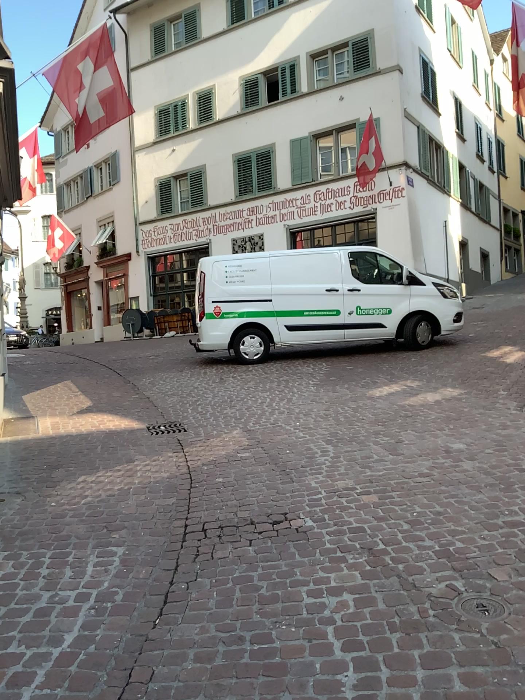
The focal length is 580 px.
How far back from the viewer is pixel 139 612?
2.44 m

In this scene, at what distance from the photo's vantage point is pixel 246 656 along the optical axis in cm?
209

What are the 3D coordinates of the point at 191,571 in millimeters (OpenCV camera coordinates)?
(-344, 1066, 2764)

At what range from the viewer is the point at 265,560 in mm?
2809

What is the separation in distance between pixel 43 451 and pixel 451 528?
3.26 meters

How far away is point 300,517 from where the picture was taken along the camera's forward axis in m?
3.29

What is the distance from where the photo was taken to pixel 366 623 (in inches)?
87.3

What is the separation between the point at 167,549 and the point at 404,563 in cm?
121

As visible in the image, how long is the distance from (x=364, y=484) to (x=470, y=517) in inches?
30.9

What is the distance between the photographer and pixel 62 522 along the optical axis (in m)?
3.39

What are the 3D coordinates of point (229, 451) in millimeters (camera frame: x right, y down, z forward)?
(-274, 836, 4691)

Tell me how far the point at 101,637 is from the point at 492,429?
344 cm

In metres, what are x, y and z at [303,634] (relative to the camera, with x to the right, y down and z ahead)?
(0.15, 1.08, 2.19)

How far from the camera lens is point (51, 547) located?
309cm

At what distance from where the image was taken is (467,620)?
2172 mm

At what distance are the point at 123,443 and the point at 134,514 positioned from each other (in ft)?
5.07

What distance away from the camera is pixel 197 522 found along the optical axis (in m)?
3.33
